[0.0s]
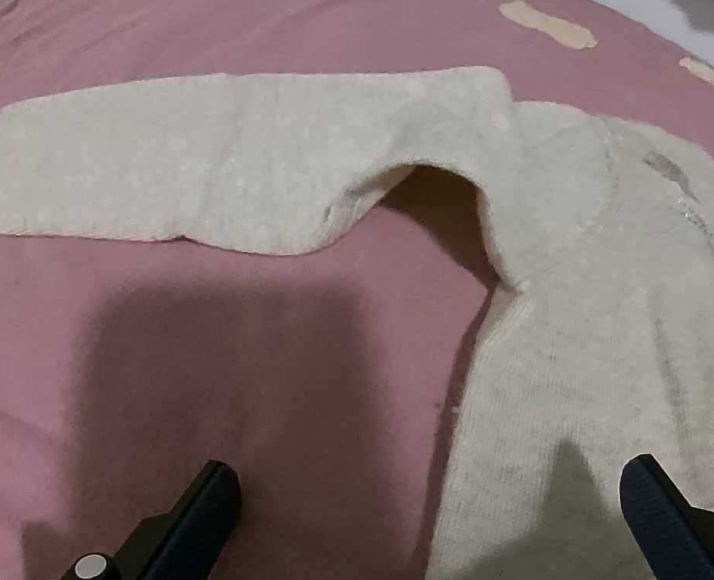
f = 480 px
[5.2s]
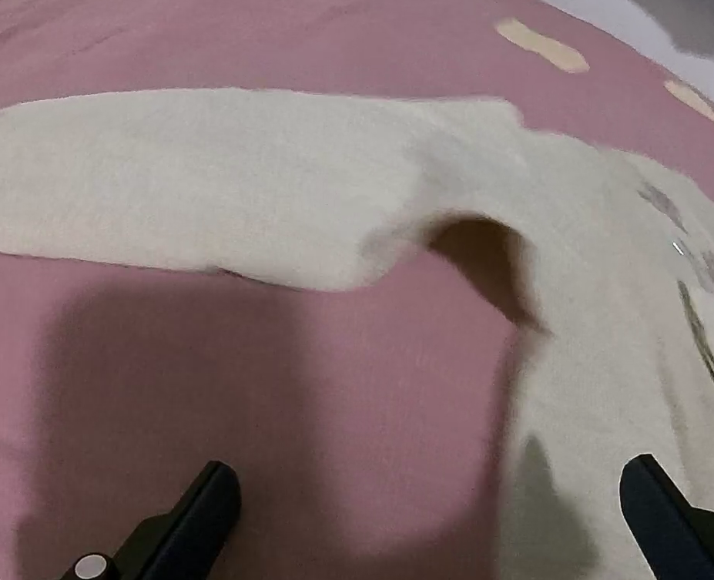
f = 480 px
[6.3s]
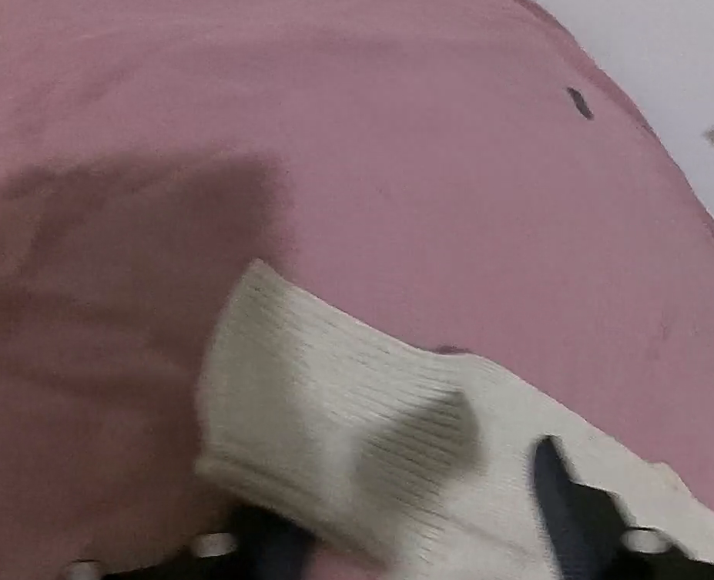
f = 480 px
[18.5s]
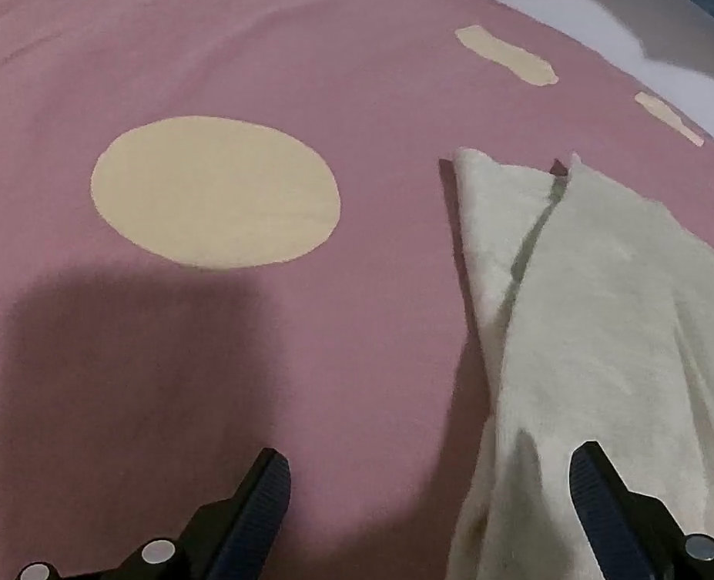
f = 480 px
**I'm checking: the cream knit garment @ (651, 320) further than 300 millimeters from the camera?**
no

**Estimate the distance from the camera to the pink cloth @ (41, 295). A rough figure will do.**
121 millimeters

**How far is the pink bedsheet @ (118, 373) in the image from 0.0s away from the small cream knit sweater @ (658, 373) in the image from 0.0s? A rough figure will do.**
176 millimeters

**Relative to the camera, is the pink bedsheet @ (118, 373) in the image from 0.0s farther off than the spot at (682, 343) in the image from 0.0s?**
no

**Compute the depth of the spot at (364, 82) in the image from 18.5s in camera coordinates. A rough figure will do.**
260 millimeters

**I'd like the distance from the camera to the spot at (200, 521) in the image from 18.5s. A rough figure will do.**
80 millimeters

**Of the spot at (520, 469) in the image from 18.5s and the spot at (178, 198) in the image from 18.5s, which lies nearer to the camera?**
the spot at (520, 469) in the image from 18.5s

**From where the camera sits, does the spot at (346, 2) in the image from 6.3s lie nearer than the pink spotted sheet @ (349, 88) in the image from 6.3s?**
no

